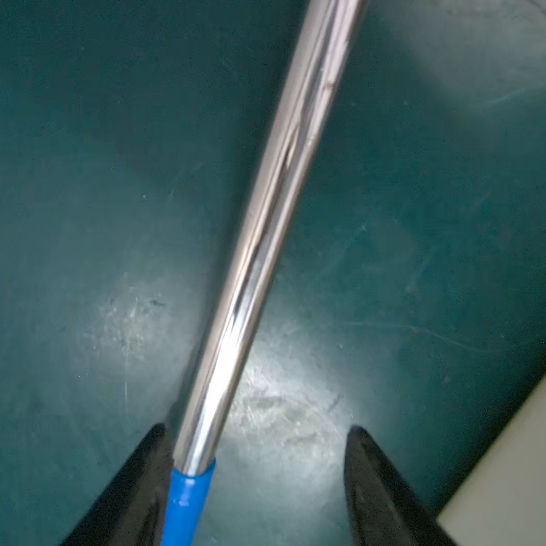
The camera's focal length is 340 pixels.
the blue grip z distance from camera ... 6.1 inches
the blue grip left/right of gripper ... left
